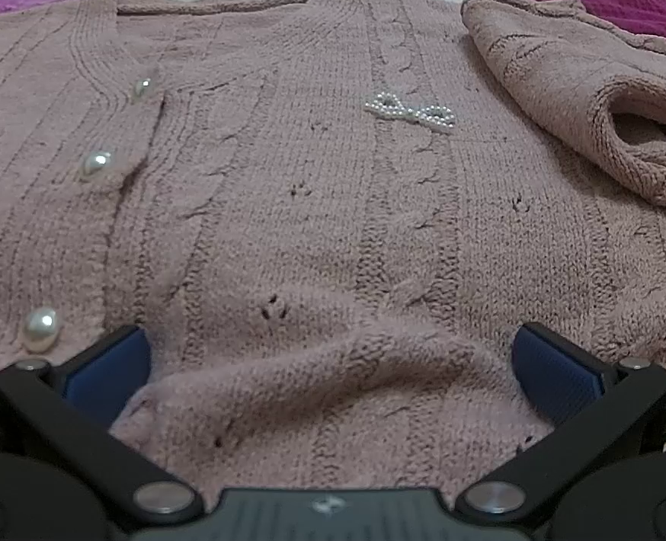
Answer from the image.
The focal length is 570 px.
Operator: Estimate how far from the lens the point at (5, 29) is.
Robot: Around 12.6 inches.
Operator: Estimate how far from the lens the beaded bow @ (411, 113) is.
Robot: Around 8.8 inches.
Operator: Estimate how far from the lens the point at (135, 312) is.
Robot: Around 5.9 inches.
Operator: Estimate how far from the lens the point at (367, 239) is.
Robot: Around 6.5 inches.
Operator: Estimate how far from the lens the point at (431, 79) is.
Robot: Around 10.1 inches.
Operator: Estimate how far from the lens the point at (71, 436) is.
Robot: Around 2.7 inches.
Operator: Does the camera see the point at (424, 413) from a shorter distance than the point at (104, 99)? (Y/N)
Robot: Y.
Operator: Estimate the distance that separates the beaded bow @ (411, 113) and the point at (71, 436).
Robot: Around 7.5 inches.
